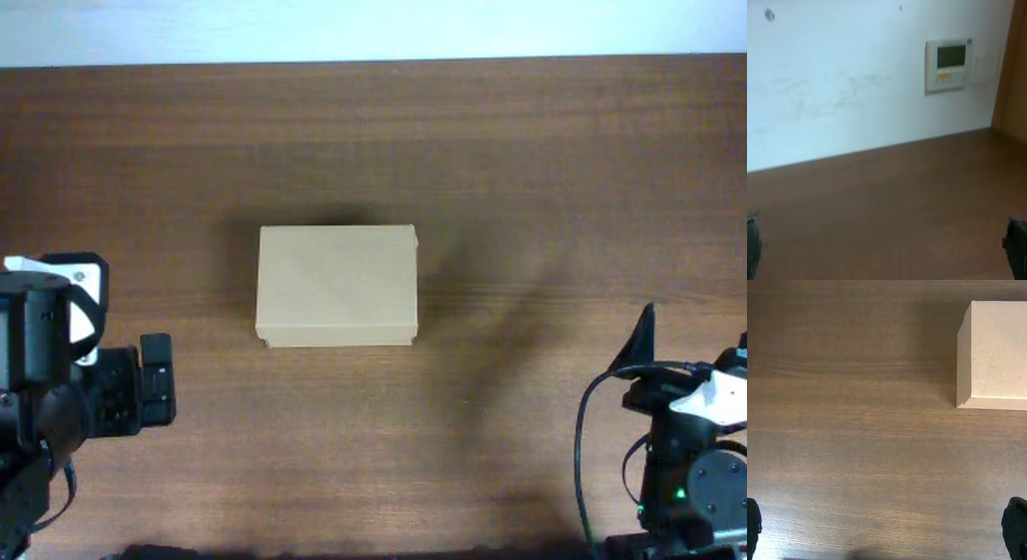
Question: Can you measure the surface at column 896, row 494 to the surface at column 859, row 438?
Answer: approximately 4.4 inches

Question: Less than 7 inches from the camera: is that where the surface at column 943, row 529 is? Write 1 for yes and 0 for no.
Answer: 0

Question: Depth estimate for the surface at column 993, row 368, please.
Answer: approximately 12.9 inches

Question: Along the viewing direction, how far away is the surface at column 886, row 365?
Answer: approximately 17.6 inches

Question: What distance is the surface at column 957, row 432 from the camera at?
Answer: approximately 16.6 inches

